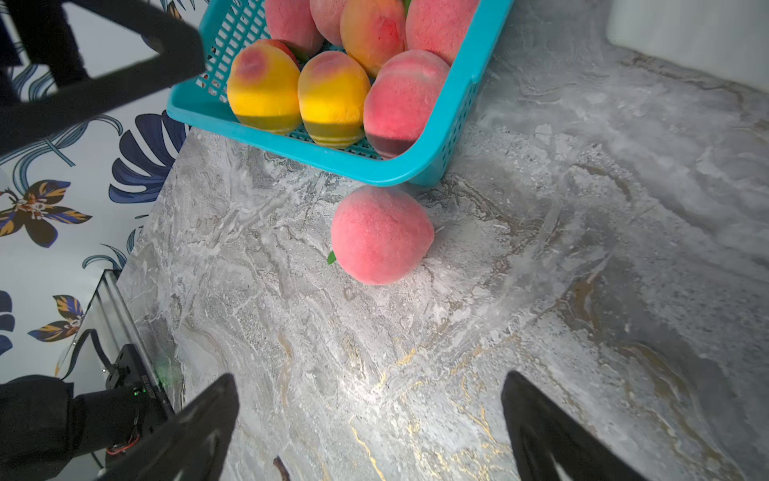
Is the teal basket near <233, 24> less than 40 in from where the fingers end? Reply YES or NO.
YES.
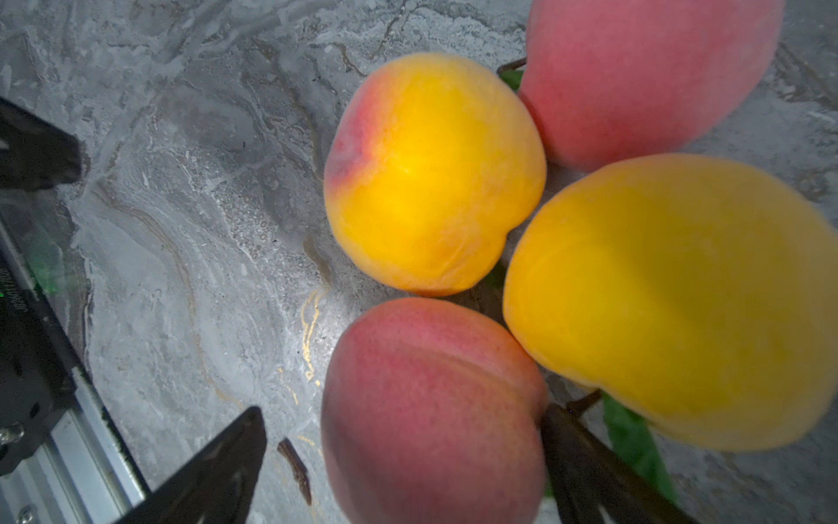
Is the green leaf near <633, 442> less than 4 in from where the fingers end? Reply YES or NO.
YES.
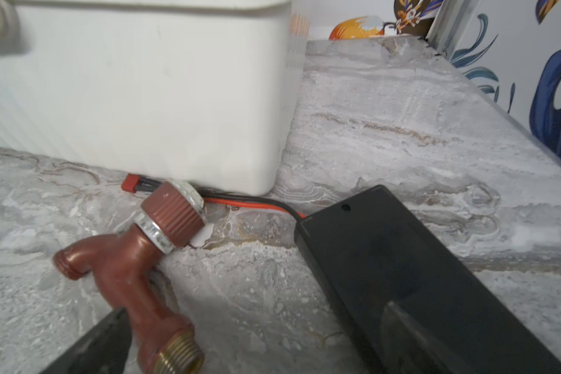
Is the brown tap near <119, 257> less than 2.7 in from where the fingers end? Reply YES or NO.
NO.
